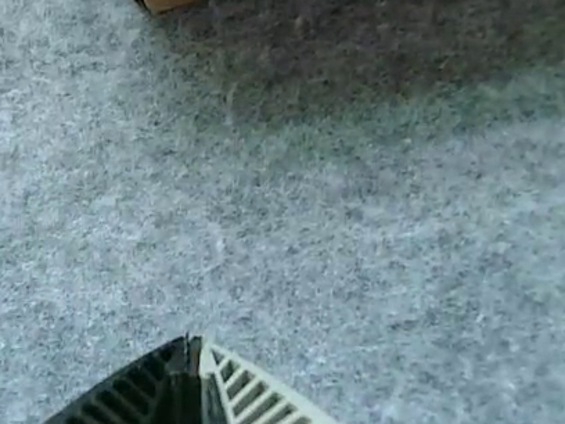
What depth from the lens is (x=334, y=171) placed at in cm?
14.2

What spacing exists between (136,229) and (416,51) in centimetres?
7.5

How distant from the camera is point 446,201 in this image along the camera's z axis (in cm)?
14.0

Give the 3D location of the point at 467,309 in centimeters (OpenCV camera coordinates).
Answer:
(3.8, 2.0, 13.5)

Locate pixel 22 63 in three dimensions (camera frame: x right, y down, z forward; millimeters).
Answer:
(-63, -36, 150)

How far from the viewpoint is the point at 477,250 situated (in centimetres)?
13.7

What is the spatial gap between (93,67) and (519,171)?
0.099 m

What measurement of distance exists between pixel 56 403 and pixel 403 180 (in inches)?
3.56

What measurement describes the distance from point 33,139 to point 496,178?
0.105 metres

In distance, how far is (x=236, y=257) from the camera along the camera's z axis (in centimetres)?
13.8

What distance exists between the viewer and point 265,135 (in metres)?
0.145

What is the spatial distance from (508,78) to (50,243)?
4.27 inches

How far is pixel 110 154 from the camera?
144mm

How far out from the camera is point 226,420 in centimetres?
10.0

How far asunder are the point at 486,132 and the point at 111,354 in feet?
0.312

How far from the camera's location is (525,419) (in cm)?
12.9

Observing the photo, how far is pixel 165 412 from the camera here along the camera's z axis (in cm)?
10.8

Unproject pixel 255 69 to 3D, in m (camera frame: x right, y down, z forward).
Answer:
(-0.006, -0.033, 0.148)
